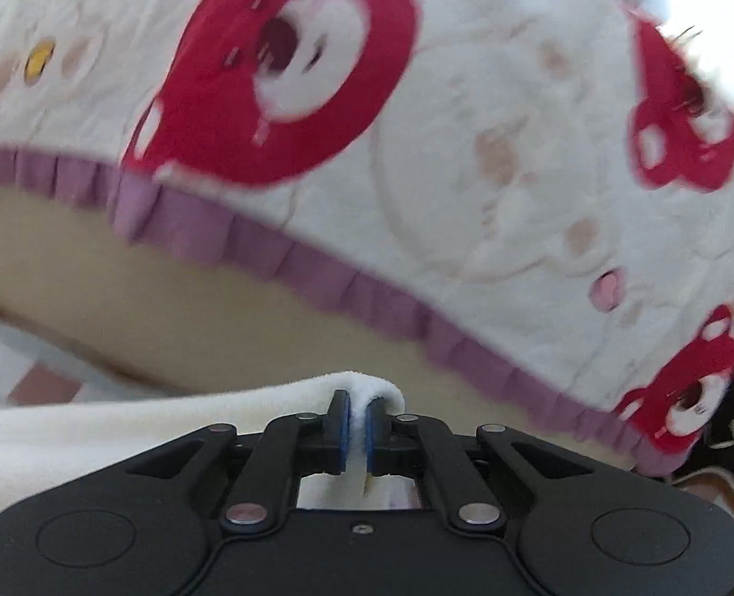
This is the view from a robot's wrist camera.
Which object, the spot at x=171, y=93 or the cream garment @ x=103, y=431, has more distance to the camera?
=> the spot at x=171, y=93
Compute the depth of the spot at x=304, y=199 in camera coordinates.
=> 29.6 centimeters
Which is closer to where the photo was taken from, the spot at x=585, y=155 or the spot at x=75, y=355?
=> the spot at x=585, y=155
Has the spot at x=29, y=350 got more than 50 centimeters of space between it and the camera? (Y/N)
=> N
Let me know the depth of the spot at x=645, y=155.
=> 28.8 centimeters
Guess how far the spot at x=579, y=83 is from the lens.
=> 26.9 centimeters
